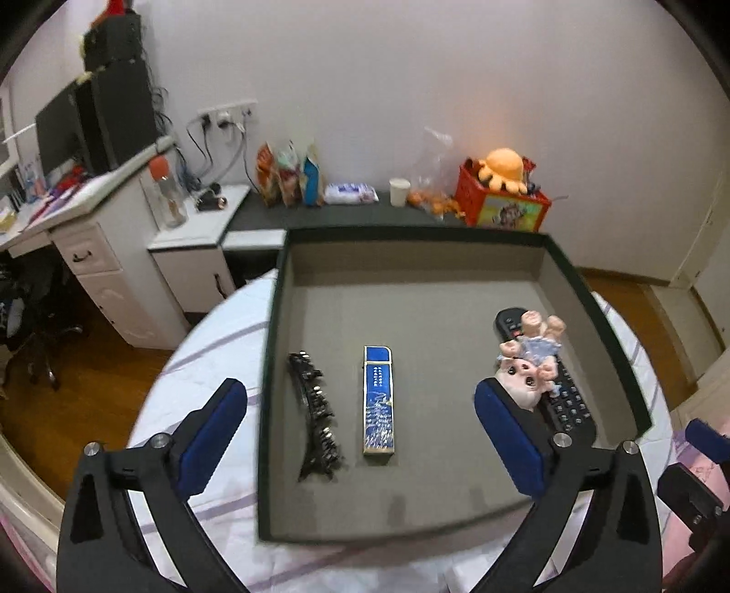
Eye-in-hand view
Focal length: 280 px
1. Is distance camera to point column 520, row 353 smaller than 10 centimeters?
No
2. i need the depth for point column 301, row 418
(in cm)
Approx. 18.1 centimeters
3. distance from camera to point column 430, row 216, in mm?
Approx. 960 millimeters
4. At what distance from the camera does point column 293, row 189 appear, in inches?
Approx. 36.6 inches
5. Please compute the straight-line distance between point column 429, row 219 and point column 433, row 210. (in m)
Approx. 0.050 meters
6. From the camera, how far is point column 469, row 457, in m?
Approx. 0.164 meters
